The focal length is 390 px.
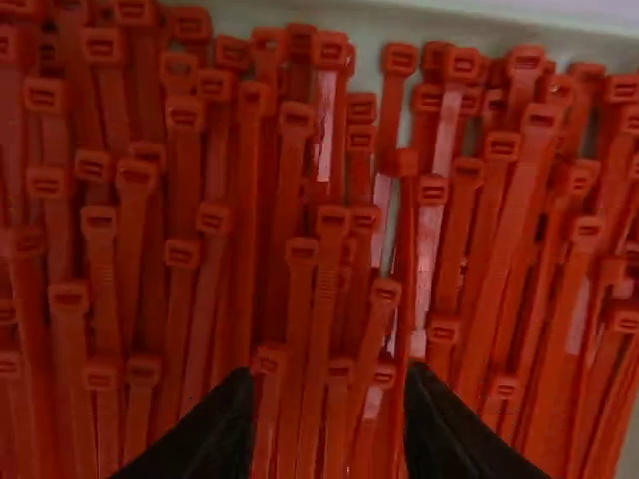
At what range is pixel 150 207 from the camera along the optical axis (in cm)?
10.5

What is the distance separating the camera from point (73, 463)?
118 mm

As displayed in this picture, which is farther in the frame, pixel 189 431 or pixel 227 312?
pixel 227 312

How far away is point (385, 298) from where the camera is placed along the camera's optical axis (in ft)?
0.394

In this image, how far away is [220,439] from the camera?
67 millimetres

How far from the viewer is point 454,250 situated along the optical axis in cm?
11.8

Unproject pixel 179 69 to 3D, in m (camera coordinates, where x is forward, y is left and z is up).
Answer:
(0.100, 0.039, 0.045)

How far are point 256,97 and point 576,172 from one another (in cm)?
9.4

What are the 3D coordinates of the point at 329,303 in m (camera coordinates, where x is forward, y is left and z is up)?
(0.116, -0.001, -0.018)

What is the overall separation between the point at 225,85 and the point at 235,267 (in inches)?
1.93

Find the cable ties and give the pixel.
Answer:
[300,201]

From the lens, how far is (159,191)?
0.105 m

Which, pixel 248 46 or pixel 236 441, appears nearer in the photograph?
pixel 236 441

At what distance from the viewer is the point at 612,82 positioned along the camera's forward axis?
0.113 metres

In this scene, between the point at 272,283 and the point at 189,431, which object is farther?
the point at 272,283

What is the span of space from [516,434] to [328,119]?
12.4cm

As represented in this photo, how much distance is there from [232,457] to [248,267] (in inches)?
1.92

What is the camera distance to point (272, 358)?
0.381 feet
